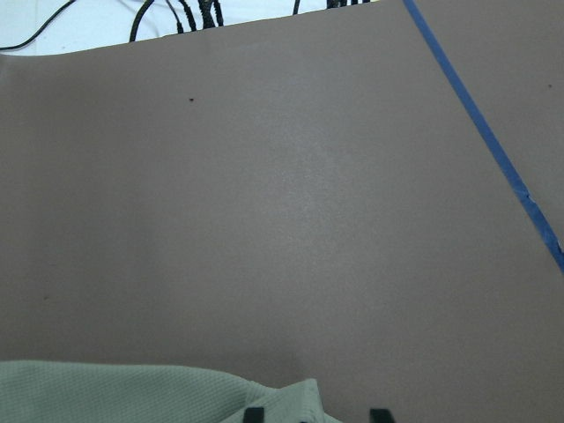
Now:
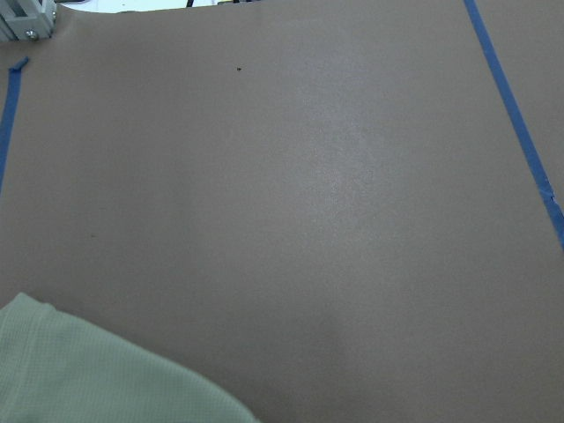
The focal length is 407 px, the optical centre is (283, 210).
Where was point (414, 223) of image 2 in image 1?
[395, 239]
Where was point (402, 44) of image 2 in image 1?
[355, 59]
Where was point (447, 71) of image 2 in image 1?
[404, 82]
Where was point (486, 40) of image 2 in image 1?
[437, 48]
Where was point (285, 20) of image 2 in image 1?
[234, 46]
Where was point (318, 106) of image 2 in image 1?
[279, 129]
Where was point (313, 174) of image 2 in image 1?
[283, 201]
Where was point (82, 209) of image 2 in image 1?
[31, 269]
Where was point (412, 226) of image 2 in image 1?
[394, 243]
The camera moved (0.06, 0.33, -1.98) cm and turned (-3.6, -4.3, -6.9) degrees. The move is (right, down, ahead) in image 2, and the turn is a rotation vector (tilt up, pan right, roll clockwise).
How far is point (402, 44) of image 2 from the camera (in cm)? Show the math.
Same point in image 1: (355, 59)
Lens distortion: small
Without the rotation = (355, 59) rotated by (3.6, 4.3, 6.9) degrees = (409, 38)
Disparity in x = 409 - 402 = 7 px, too small to triangulate
Depth by eye: about 35.5 cm
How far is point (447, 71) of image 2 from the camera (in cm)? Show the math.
Same point in image 1: (404, 82)
Lens distortion: small
Without the rotation = (404, 82) rotated by (3.6, 4.3, 6.9) degrees = (458, 68)
Disparity in x = 458 - 447 = 11 px
Pixels from centre = 458 - 283 = 175 px
Depth = (focal length * move right - pixels from centre * move ahead) / disparity = (407 * 0.06 - 175 * (-1.98)) / 11 = (24.42 - (-346.5)) / 11 = 370.92 / 11 = 33.7 cm
